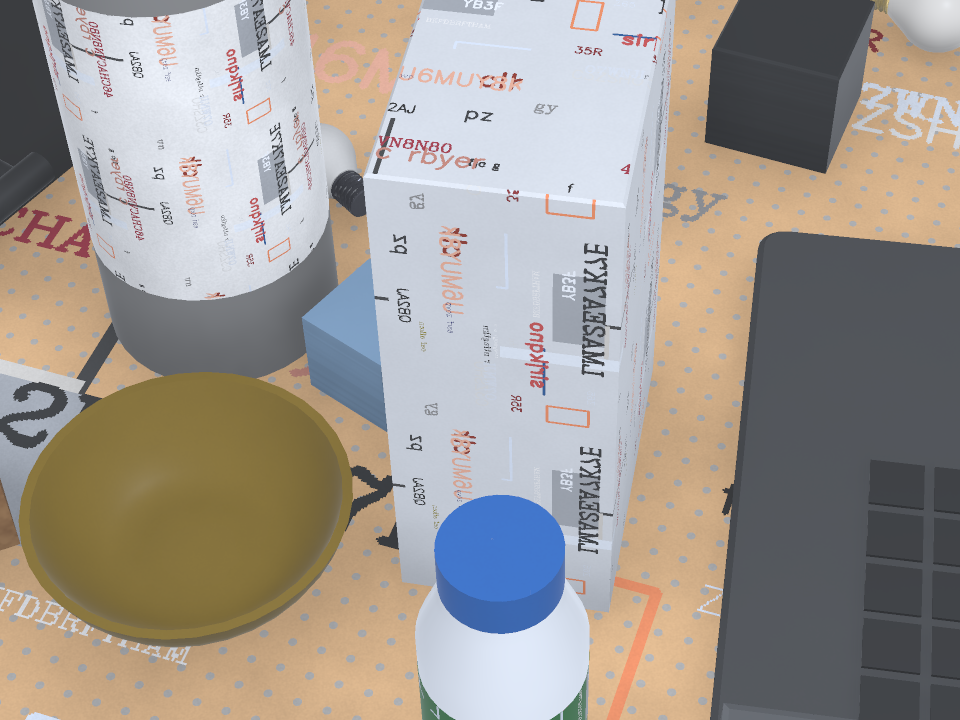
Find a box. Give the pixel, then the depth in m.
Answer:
[521, 265], 0.471 m

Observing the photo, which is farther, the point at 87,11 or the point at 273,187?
the point at 273,187

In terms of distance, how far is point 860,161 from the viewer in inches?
27.40

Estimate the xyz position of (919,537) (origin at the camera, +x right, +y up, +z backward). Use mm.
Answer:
(127, -51, -573)

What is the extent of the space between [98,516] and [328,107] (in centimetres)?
20.0

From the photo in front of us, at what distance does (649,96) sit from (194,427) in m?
0.199

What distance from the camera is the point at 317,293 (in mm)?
633

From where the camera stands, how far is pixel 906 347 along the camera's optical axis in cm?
62.3

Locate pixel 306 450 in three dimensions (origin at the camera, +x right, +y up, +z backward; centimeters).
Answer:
(-5.2, -2.7, -59.2)

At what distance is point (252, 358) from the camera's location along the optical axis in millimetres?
629

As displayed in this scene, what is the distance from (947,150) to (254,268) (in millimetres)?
257

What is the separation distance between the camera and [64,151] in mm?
682

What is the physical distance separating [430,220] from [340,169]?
212 mm

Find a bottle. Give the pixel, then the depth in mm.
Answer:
(502, 619), 447 mm

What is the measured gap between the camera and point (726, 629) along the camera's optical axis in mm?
555

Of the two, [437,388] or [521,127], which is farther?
[437,388]

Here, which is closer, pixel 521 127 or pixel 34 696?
pixel 521 127

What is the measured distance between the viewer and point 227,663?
0.566m

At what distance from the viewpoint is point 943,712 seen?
53.5 centimetres
